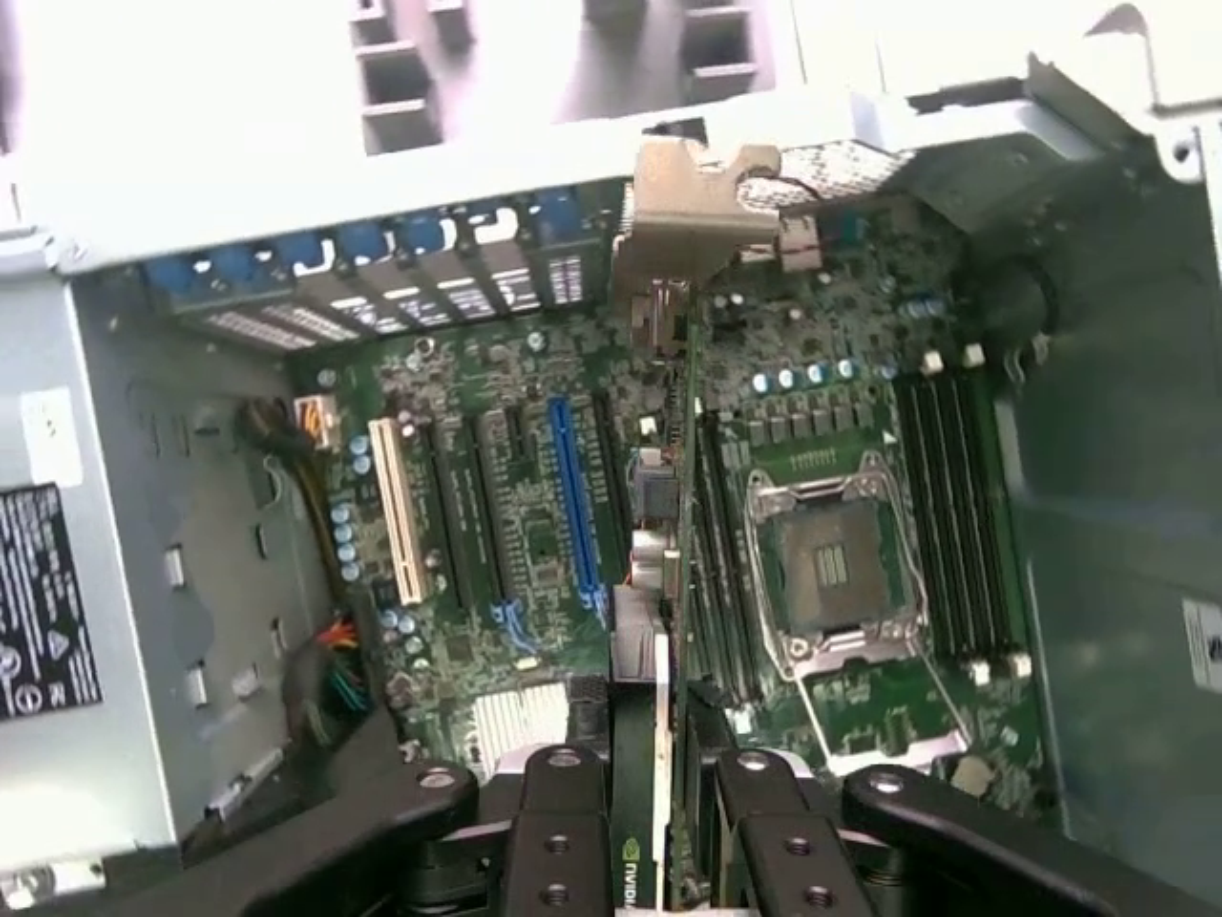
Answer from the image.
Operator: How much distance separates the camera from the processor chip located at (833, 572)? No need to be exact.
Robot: around 36 cm
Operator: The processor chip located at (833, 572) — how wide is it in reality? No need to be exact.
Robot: around 5 cm
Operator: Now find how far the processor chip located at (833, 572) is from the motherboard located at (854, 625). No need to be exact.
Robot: around 3 cm
